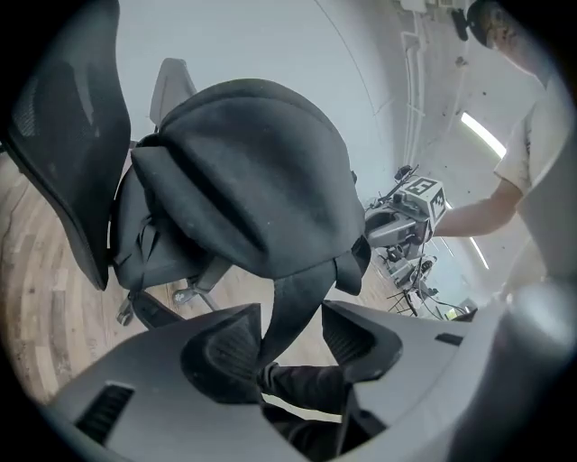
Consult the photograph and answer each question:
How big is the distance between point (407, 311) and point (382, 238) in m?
2.935

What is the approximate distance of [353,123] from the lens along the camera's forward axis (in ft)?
5.885

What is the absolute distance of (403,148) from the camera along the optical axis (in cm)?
312.4

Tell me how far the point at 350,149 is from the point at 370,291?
9.043ft

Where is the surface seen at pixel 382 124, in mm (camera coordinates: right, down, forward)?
(1906, -2209, 2011)

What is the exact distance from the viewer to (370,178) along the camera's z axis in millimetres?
3692

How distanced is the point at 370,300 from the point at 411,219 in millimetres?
2551

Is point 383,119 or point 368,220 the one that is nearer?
point 368,220

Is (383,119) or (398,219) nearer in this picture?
(398,219)

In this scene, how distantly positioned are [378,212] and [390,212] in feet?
0.085

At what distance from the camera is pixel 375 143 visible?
2.423 m

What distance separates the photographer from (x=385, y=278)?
294.3 centimetres

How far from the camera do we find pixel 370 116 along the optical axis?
1.784 metres

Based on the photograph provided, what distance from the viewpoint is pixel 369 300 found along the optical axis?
2041 mm

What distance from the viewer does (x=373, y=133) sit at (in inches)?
84.70

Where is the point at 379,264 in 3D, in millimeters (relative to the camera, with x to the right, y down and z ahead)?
(2453, 898, 3276)

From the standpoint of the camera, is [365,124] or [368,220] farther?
[365,124]

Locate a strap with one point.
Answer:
(294,306)
